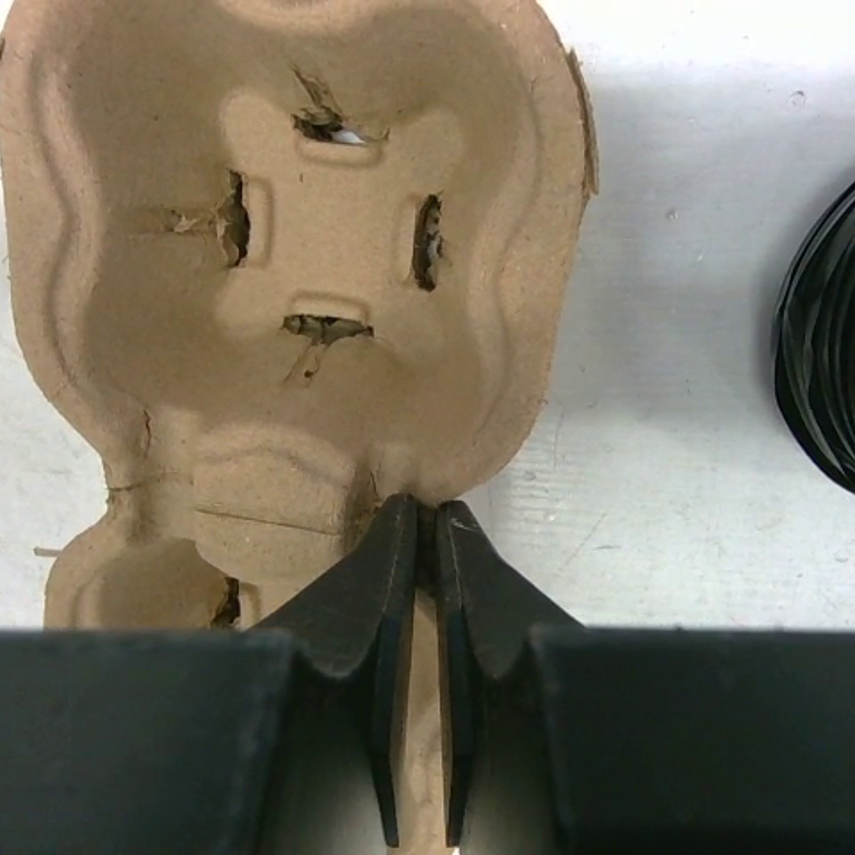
the tan moulded-pulp two-cup carrier @ (293,214) left/right of gripper	Left.
approach-axis distance from the gripper tips to the tan moulded-pulp two-cup carrier @ (293,214)	61 millimeters.
